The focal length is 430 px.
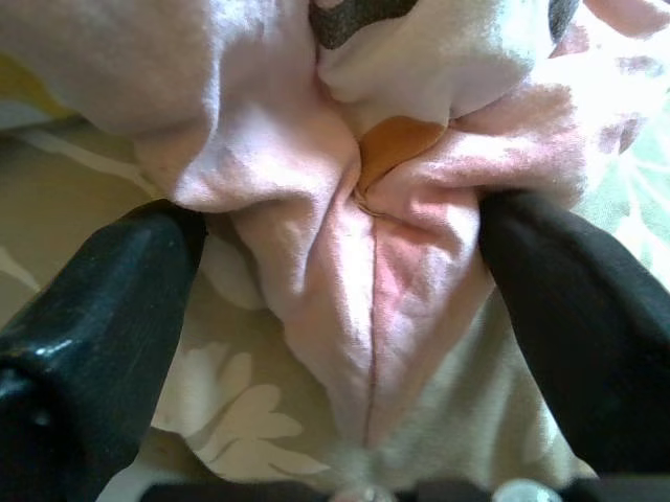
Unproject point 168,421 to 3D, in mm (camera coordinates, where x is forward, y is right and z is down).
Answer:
(126, -49, 53)

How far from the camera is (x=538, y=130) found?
0.082m

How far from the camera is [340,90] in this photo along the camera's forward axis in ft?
0.266

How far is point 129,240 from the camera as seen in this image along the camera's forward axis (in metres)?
0.070

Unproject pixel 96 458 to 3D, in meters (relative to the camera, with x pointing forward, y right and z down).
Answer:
(0.060, -0.034, 0.031)

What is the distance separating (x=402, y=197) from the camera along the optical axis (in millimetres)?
88

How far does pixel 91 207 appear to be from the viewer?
10.0cm

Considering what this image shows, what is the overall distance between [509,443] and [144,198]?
12.0 centimetres

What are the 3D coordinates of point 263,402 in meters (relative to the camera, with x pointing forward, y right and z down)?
(0.123, -0.020, 0.046)

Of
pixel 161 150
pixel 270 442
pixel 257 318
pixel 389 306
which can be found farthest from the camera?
pixel 270 442

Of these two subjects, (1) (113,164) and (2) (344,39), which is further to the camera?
(1) (113,164)

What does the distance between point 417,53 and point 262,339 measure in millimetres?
79

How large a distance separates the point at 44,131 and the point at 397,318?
0.088 meters

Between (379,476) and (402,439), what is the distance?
17mm

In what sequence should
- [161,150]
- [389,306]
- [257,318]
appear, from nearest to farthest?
1. [161,150]
2. [389,306]
3. [257,318]

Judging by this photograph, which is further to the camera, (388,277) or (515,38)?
(388,277)

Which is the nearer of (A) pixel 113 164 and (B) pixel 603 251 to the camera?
(B) pixel 603 251

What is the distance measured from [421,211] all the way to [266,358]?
60 millimetres

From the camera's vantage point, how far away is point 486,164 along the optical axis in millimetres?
81

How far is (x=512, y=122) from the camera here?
8.3 cm

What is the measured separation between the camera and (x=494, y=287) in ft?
0.327

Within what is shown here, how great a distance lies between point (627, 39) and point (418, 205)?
66mm

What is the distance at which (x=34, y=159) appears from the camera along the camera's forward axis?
0.313ft
